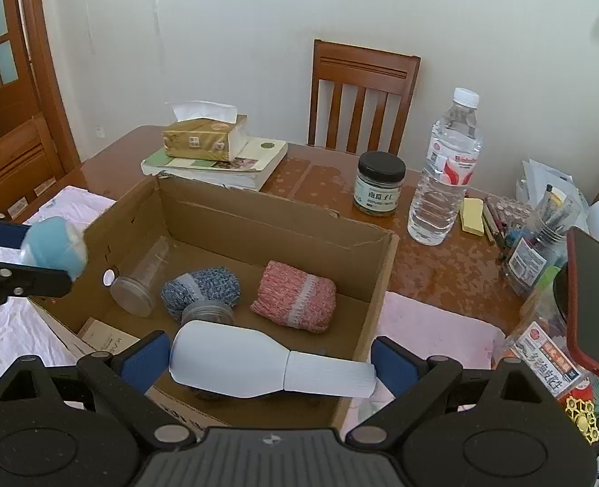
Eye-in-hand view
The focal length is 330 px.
The surface at column 121, row 244 or the surface at column 485, row 93, farther from camera?
(A) the surface at column 121, row 244
(B) the surface at column 485, row 93
(B) the surface at column 485, row 93

What distance separates the surface at column 164, row 290 from the camera?
(A) 10 cm
(B) 61 cm
(C) 33 cm
(D) 18 cm
(C) 33 cm

Is the surface at column 385, row 71 or the surface at column 103, row 241 the nearer one?
(A) the surface at column 385, row 71
(B) the surface at column 103, row 241
(B) the surface at column 103, row 241

Could you check if the surface at column 544, row 179 is closer to the camera than 40 cm?
(A) No
(B) Yes
(A) No

